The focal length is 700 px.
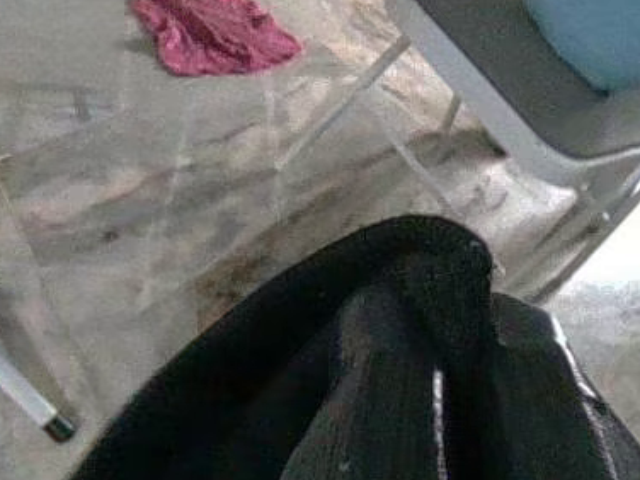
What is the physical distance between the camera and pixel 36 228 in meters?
0.944

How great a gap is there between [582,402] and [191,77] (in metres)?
1.210

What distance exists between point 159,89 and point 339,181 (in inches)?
12.76

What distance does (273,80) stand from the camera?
1286 mm

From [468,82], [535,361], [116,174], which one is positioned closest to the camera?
[535,361]

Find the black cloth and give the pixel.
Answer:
(412, 436)

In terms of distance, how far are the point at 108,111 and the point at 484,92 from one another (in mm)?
588

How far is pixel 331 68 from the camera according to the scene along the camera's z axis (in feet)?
4.495

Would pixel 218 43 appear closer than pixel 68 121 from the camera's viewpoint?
No

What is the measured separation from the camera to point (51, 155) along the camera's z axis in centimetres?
102.0

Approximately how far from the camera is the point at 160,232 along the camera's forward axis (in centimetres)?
100.1

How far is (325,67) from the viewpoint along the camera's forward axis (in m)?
1.369

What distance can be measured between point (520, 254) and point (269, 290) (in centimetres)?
118.9

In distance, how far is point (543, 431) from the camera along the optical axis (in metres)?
0.062

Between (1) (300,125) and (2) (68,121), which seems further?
(1) (300,125)

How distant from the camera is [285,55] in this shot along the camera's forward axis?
1.344 m

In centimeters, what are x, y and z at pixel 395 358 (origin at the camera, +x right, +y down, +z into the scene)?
(0.8, 1.2, 7.0)

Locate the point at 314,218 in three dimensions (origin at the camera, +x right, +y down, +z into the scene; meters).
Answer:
(-0.007, -0.033, 1.116)
